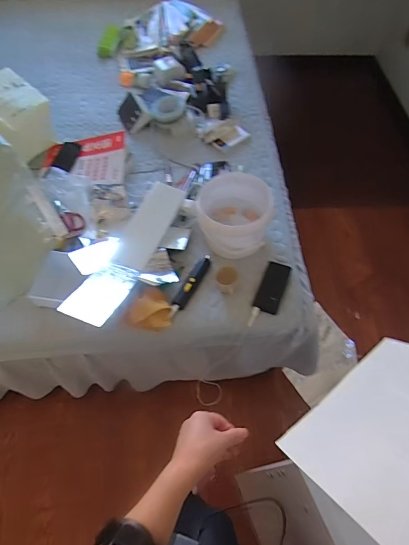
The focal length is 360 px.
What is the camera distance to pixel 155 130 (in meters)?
1.276

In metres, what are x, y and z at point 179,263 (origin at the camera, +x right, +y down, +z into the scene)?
(-0.072, -0.025, 1.026)

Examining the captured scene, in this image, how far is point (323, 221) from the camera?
1.566 metres

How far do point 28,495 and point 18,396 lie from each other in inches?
11.71

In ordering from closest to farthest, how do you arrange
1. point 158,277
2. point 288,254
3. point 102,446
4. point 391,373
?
point 391,373
point 158,277
point 288,254
point 102,446

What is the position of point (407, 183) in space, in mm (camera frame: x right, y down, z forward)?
(995, -436, 1756)

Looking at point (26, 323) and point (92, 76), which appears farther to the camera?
point (92, 76)

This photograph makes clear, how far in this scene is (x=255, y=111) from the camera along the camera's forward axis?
4.428ft

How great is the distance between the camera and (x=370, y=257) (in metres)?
1.438

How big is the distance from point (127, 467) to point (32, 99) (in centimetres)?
121.2

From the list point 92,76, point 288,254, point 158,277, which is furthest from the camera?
point 92,76

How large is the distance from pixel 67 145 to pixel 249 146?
2.051 feet

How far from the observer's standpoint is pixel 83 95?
140.8 centimetres

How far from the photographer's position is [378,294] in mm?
1393

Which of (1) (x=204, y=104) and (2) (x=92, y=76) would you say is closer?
(1) (x=204, y=104)

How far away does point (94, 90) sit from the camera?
1415 mm

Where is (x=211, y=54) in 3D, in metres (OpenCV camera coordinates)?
(0.028, -0.913, 1.502)

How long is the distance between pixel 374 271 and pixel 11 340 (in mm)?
1288

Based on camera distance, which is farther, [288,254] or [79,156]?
[79,156]

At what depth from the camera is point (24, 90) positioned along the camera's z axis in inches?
45.58

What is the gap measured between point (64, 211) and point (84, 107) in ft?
1.732

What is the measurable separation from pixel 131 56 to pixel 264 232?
1086 millimetres

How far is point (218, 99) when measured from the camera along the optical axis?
128.4cm
